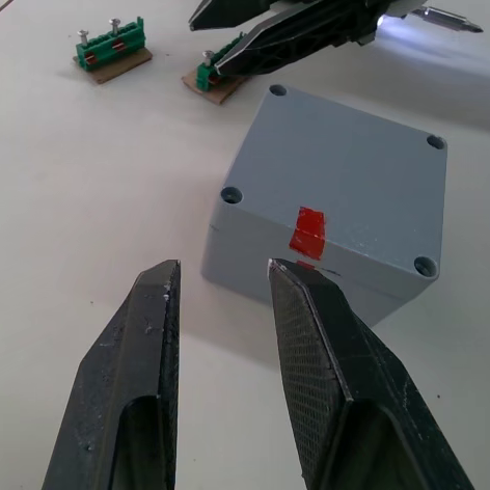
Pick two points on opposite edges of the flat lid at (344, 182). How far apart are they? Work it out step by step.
Actual size: about 7.5 cm
Endpoints: (241, 149), (443, 215)
Apparent size = sqrt((443 - 241)^2 + (215 - 149)^2) = 213 px
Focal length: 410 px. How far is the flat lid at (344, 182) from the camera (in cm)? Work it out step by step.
Distance = focal length * actual size / apparent size = 410 * 7.5 / 213 = 14.4 cm
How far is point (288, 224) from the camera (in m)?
0.135
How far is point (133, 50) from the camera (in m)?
0.259
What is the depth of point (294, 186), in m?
0.144
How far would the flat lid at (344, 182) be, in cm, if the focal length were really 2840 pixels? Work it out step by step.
Distance = focal length * actual size / apparent size = 2840 * 7.5 / 213 = 100.0 cm
